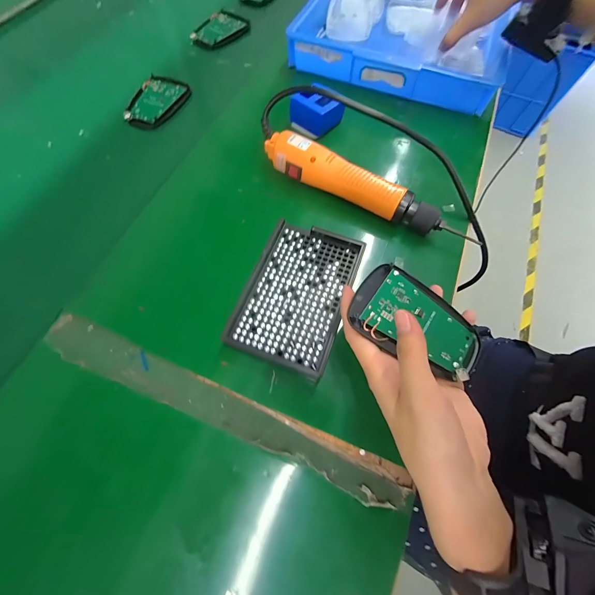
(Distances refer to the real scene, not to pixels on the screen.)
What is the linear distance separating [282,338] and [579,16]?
0.447 m

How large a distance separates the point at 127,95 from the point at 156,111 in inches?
2.11

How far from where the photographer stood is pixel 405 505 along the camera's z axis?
21.1 cm

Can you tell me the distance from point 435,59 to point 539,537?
566mm

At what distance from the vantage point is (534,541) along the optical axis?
0.584ft

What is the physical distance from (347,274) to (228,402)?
15.6cm

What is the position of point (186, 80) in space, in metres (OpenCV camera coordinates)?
(-0.163, -0.319, 0.424)

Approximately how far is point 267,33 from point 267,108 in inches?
10.18

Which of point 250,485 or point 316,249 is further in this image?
point 316,249

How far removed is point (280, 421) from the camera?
0.236 m

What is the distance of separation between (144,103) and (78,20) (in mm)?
230

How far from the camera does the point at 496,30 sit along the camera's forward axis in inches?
16.40

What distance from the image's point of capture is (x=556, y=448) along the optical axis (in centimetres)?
23.5

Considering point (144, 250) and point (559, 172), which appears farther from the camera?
point (559, 172)

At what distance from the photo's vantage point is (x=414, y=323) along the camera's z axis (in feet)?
0.554

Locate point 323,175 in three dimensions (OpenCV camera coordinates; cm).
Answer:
(2.8, -13.2, 31.0)

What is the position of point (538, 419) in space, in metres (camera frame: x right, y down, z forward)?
(0.222, 0.112, 0.265)

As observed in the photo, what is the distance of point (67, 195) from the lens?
0.360m

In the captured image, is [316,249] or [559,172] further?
[559,172]

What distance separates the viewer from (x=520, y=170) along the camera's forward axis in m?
1.523

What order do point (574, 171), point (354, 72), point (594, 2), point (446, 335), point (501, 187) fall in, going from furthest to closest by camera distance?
point (501, 187) → point (574, 171) → point (354, 72) → point (594, 2) → point (446, 335)

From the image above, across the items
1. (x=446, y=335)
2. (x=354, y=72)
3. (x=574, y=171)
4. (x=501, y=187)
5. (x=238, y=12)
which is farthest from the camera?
(x=501, y=187)

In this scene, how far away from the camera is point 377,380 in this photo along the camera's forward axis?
0.193m
